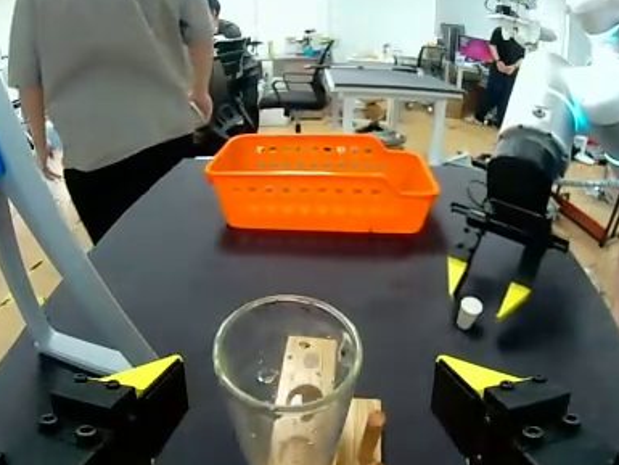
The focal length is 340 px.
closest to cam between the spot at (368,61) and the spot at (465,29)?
The spot at (368,61)
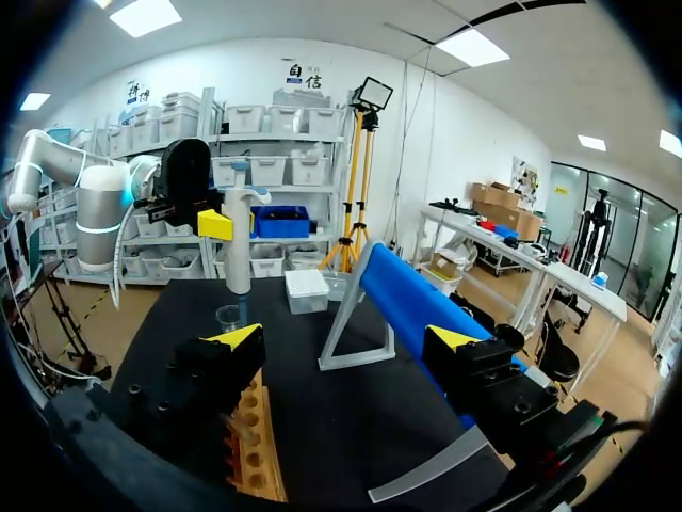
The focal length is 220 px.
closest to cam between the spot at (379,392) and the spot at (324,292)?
The spot at (379,392)
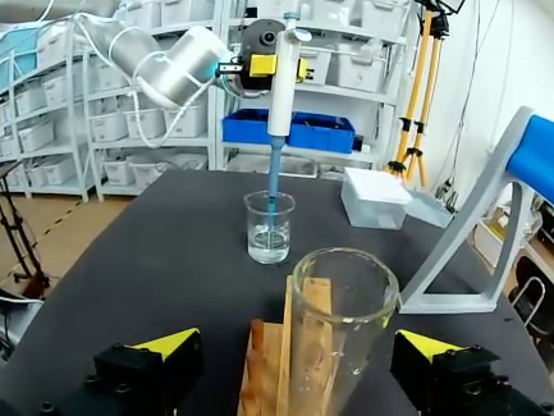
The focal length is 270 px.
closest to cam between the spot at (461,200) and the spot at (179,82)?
The spot at (179,82)
